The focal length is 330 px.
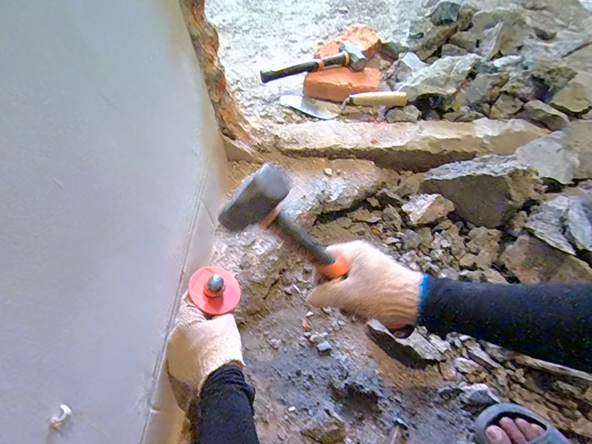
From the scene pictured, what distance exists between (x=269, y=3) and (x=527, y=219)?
1176 millimetres

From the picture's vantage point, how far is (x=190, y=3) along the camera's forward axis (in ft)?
1.737

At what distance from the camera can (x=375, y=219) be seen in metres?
0.755

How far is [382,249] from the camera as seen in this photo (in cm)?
73.5

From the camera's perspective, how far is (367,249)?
15.93 inches

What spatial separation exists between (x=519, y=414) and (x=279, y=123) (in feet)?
2.522

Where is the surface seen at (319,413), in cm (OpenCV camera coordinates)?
(3.9, 31.6, 54.2)

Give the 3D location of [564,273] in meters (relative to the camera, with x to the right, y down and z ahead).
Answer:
(0.454, 0.087, 0.554)

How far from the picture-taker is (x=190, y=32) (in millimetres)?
545

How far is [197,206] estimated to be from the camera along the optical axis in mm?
587

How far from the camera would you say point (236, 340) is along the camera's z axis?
0.458 metres

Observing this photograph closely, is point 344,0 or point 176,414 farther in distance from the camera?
point 344,0

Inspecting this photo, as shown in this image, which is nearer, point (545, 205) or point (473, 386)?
point (473, 386)

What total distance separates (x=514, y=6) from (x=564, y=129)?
0.788 metres

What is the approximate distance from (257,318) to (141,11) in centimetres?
53.1

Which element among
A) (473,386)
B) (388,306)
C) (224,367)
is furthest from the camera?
(473,386)

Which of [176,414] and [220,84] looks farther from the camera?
[220,84]

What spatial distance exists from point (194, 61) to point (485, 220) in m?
0.632

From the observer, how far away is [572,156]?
0.691 metres

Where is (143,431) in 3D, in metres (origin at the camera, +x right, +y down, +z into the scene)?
(-0.184, 0.254, 0.397)

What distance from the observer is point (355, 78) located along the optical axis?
884mm

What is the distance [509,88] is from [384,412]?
0.790 metres

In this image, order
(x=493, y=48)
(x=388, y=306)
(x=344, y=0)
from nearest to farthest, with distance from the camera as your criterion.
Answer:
1. (x=388, y=306)
2. (x=493, y=48)
3. (x=344, y=0)
